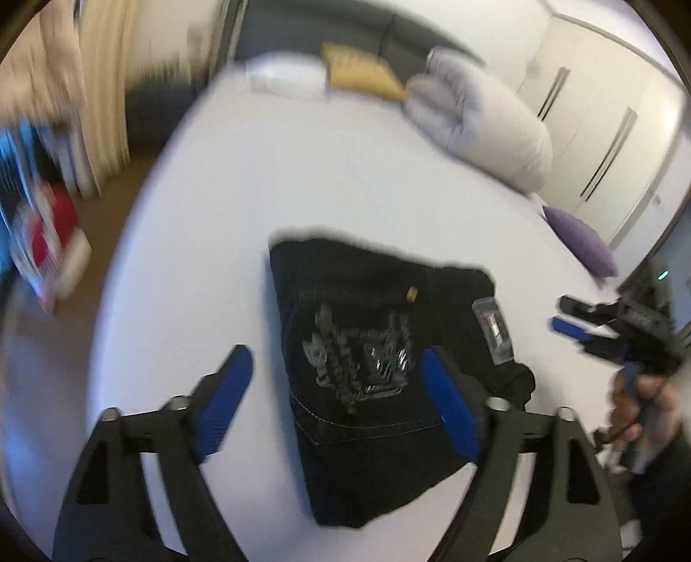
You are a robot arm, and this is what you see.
Q: Estimate how far from the lens point column 337, row 150 is. Measure in centimetres.
A: 62.5
Q: Straight-line distance, point column 243, row 298 to point column 312, row 142 in centimetres?
A: 51.1
Q: Camera-to-point column 312, row 142 range in centimetres?
A: 61.2
Q: Need to know the nearer one: point column 149, row 199 or point column 243, row 298.
A: point column 243, row 298
